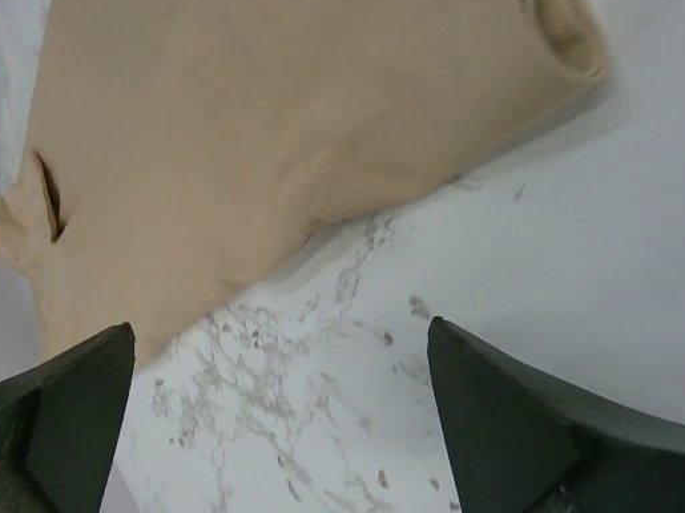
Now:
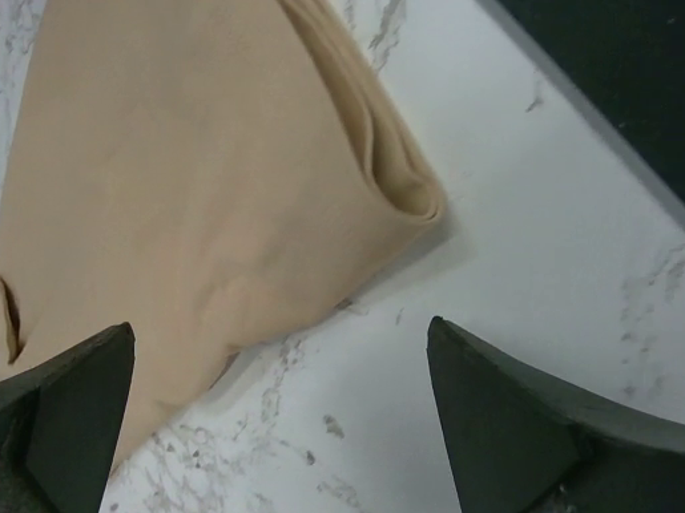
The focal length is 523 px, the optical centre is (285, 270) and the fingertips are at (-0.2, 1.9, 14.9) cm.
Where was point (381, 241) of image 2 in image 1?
[524, 102]
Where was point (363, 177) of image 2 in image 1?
[525, 19]
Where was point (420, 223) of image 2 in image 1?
[584, 80]
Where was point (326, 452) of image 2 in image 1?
[407, 333]
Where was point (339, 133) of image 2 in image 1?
out of view
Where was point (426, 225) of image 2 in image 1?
[588, 83]
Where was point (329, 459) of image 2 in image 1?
[409, 340]
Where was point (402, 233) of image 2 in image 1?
[556, 92]
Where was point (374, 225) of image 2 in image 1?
[521, 82]
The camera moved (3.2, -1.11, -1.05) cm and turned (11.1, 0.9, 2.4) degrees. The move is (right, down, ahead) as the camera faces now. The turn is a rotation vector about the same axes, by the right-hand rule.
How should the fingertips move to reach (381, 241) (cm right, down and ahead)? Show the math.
Match in image 1: (524, 102)
Lens distortion: small
With the camera's turn undone = (524, 102) rotated by (-11.1, -0.9, -2.4) degrees = (499, 200)
Disparity in x = 499 - 381 = 118 px
Pixels from centre = 499 - 285 = 214 px
Depth = (focal length * move right - pixels from centre * move ahead) / disparity = (523 * 3.2 - 214 * (-1.05)) / 118 = (1673.6 - (-224.7)) / 118 = 1898.3 / 118 = 16.1 cm
Right of the camera = (x - centre x) * depth / focal length = (381 - 285) * 16.1 / 523 = 3.0 cm
Down from the camera = (y - centre y) * depth / focal length = (241 - 270) * 16.1 / 523 = -0.9 cm
From the fingertips = (right, down, depth) - fingertips = (3.0, -0.9, 16.1) - (-0.2, 1.9, 14.9) = (3.2, -2.8, 1.2) cm
Between the fingers? no
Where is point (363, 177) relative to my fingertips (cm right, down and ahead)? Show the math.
Match in image 1: (525, 19)
Lens distortion: small
With the camera's turn undone = (525, 19) rotated by (-11.1, -0.9, -2.4) degrees = (491, 127)
Disparity in x = 491 - 363 = 128 px
Pixels from centre = 491 - 285 = 206 px
Depth = (focal length * move right - pixels from centre * move ahead) / disparity = (523 * 3.2 - 206 * (-1.05)) / 128 = (1673.6 - (-216.3)) / 128 = 1889.9 / 128 = 14.8 cm
Right of the camera = (x - centre x) * depth / focal length = (363 - 285) * 14.8 / 523 = 2.2 cm
Down from the camera = (y - centre y) * depth / focal length = (177 - 270) * 14.8 / 523 = -2.6 cm
From the fingertips = (right, down, depth) - fingertips = (2.2, -2.6, 14.8) - (-0.2, 1.9, 14.9) = (2.4, -4.5, -0.1) cm
Between the fingers? no
